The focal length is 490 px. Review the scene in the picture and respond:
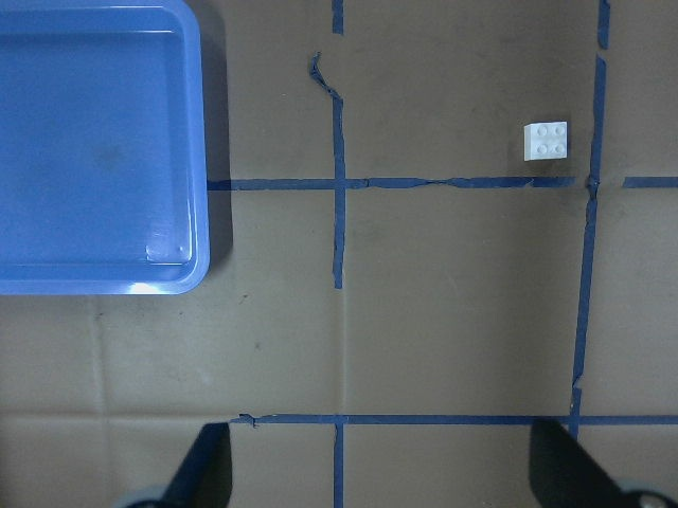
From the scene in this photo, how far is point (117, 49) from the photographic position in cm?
44.8

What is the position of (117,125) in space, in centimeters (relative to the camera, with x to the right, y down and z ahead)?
(-21.5, -11.8, 46.0)

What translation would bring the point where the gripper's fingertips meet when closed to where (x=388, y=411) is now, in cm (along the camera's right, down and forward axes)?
(3.3, 10.4, 34.1)

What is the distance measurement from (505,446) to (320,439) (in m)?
0.191

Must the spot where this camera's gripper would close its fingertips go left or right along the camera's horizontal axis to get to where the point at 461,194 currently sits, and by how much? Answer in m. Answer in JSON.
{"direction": "right", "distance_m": 0.099}

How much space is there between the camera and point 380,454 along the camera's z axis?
0.508 meters

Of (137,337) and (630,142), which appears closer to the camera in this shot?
(630,142)

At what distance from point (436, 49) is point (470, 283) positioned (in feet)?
0.723

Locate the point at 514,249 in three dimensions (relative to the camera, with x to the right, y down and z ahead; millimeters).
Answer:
(162, -1, 470)

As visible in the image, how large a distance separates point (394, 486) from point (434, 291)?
0.702ft

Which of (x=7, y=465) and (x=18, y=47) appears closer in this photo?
(x=18, y=47)

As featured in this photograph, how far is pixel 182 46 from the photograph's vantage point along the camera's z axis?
445 millimetres

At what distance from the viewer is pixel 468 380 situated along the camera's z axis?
49.3 cm

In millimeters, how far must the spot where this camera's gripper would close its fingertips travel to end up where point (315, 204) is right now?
327

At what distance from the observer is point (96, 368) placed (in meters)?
0.501

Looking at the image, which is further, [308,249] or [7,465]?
[7,465]

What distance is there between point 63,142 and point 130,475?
35.0 centimetres

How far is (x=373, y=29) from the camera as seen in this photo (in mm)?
441

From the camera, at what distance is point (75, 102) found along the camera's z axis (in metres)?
0.457

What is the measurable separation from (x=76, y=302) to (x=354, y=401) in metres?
0.297

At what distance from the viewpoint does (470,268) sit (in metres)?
0.474

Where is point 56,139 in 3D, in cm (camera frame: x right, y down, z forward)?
(-27.4, -10.6, 46.3)

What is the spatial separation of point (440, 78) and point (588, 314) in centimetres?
26.9

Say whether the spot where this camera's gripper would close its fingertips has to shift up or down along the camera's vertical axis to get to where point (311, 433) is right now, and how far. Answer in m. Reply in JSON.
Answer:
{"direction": "down", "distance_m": 0.129}

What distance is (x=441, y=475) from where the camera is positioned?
0.511 metres
